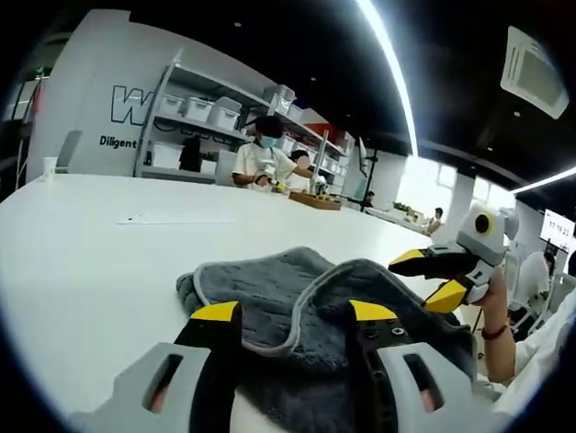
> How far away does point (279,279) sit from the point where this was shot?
243 mm
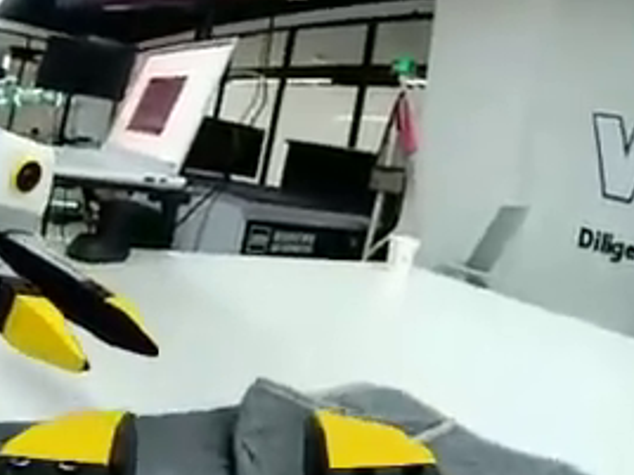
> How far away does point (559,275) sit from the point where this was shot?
2591 mm
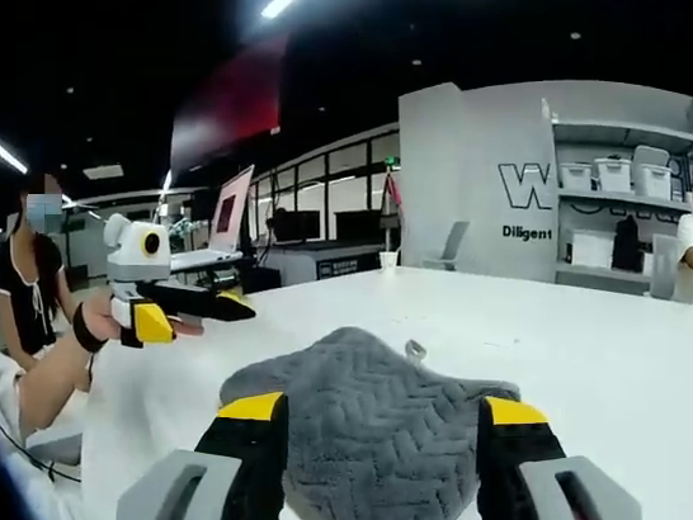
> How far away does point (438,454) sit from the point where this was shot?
120 mm
